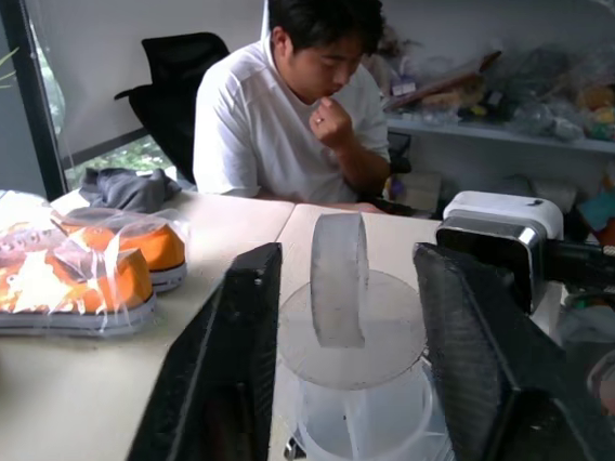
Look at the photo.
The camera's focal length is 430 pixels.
Prompt: Depth estimate for the white shirt at (285, 116), please. Use a full sentence.
Response: The range from the camera to the white shirt at (285, 116) is 91.4 cm.

Prompt: Depth estimate for point (357, 52), please. Use a full sentence.
Response: The range from the camera to point (357, 52) is 81.2 cm.

Prompt: Depth estimate for the plunger at (340, 279), please. Use a full sentence.
Response: The range from the camera to the plunger at (340, 279) is 9.8 cm.

Prompt: Depth estimate for point (316, 165), please. Use a full sentence.
Response: The range from the camera to point (316, 165) is 98.8 cm.

Prompt: Depth estimate for point (67, 280), please. Use a full sentence.
Response: The range from the camera to point (67, 280) is 42.5 cm.

Prompt: Depth estimate for point (187, 263), please. Use a full sentence.
Response: The range from the camera to point (187, 263) is 54.9 cm.

Prompt: What depth would a depth sensor at the camera report for point (91, 360)? Use a full sentence.
Response: In camera coordinates, point (91, 360) has a depth of 39.3 cm.

